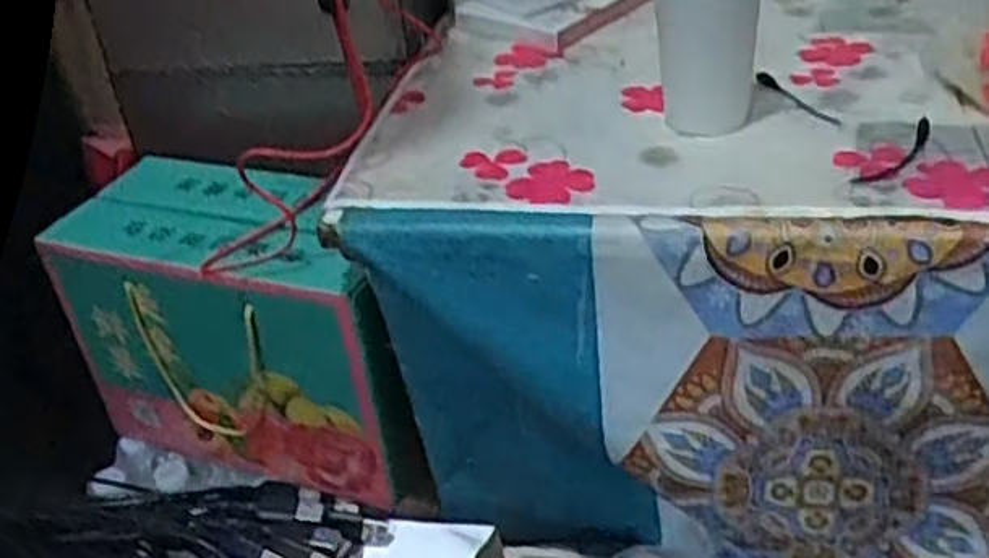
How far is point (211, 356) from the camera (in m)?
0.896
